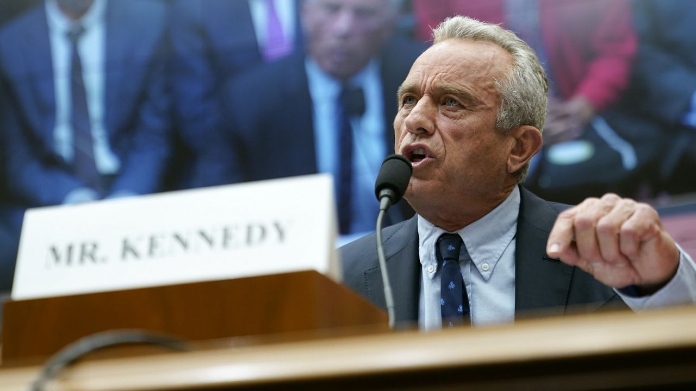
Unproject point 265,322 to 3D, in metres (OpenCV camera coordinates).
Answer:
(-0.10, 0.15, 1.84)

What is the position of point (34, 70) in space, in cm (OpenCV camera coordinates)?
(-180, -72, 900)

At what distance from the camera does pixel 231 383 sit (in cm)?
126

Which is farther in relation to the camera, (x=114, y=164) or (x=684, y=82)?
(x=114, y=164)

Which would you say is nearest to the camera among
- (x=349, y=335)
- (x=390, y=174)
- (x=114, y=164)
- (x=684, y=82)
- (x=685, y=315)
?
(x=685, y=315)

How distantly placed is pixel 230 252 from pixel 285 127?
6378 millimetres

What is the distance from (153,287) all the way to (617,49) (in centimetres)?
554

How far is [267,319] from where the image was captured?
6.03ft

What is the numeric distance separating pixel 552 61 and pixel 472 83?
3.18 metres

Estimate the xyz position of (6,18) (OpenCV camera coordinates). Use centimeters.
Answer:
(-203, -105, 928)

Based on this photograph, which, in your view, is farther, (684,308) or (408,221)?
(408,221)

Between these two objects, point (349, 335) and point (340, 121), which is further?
point (340, 121)

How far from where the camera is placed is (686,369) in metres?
1.14

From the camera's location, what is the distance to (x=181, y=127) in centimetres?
843

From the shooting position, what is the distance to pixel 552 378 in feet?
3.92

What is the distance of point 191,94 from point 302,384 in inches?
289

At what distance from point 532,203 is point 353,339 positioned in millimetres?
2869

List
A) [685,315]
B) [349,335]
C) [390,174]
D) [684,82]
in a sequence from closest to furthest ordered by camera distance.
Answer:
[685,315] → [349,335] → [390,174] → [684,82]

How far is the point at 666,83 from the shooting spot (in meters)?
6.92

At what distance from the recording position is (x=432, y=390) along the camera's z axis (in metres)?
1.23

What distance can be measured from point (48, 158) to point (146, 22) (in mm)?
945

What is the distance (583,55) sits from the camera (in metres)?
7.25

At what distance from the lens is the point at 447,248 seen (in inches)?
151
